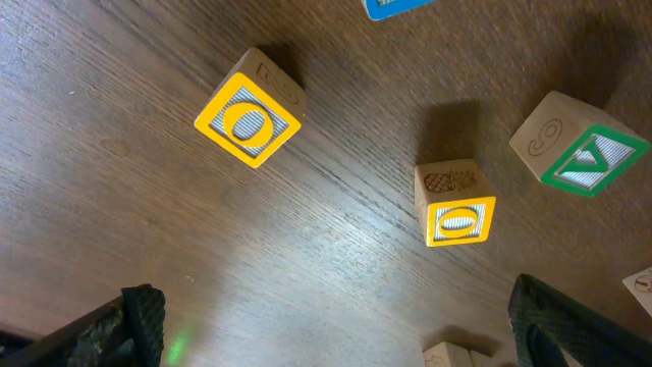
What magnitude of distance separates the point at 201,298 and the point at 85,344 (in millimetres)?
204

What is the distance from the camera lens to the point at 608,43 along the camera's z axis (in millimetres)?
133

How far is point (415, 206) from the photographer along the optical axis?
18.9cm

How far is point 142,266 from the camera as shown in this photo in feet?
0.752

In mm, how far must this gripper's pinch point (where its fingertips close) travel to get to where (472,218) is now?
92

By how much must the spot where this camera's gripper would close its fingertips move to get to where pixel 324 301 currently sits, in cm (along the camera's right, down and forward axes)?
(0.0, 5.6, 15.8)

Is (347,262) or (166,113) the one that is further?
(347,262)

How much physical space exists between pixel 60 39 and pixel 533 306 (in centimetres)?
18.9

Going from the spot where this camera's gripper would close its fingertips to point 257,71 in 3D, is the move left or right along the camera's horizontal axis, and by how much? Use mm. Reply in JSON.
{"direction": "left", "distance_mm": 24}

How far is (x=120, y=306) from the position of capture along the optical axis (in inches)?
2.97

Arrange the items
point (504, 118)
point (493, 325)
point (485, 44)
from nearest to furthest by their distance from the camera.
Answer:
point (485, 44), point (504, 118), point (493, 325)

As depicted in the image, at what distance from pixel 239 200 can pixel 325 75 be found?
3.43 inches

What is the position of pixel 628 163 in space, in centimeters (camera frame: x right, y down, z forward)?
(12.2, -0.8, 13.2)

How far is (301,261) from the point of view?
0.223 metres

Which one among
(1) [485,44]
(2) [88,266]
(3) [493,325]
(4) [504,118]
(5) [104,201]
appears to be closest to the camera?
(1) [485,44]

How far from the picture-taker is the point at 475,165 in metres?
0.163

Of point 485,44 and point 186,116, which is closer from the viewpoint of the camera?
point 485,44

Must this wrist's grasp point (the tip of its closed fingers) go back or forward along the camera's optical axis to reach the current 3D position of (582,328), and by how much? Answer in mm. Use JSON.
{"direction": "back", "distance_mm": 34}

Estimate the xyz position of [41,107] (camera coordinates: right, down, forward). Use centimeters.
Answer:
(-13.4, -3.6, 15.4)

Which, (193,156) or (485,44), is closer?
(485,44)

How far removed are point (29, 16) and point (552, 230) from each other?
0.928 feet

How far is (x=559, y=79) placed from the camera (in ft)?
0.467

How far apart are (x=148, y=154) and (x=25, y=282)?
17.4 cm

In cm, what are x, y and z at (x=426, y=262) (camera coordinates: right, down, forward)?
(6.8, 5.3, 22.2)

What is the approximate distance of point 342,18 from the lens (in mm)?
129

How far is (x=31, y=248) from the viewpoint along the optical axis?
218 mm

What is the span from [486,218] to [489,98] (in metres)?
0.055
